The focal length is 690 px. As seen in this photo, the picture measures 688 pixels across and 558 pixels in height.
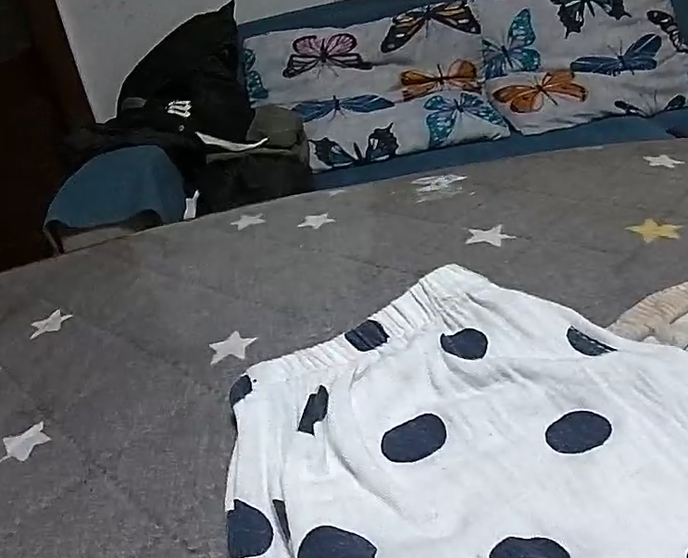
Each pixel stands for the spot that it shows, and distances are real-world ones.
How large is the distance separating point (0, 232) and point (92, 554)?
7.598 feet

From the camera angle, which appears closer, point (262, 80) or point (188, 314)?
point (188, 314)

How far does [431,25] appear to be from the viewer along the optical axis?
64.80 inches

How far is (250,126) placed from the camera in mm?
1452

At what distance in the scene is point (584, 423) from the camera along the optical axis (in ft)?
0.65

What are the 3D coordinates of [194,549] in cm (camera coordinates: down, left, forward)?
(8.0, 4.5, 19.2)

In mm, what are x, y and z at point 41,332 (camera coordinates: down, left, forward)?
(25, 170, 363)

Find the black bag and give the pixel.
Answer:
[194,88]

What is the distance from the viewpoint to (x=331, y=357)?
247 mm

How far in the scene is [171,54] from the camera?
66.88 inches

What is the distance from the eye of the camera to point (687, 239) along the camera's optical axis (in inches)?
11.85

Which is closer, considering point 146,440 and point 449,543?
point 449,543

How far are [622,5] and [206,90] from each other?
1.07 m

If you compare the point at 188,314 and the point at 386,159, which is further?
the point at 386,159

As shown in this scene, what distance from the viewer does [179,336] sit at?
12.44 inches

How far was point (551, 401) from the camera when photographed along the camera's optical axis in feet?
0.69

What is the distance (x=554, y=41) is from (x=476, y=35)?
195 mm

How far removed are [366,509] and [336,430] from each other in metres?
0.04
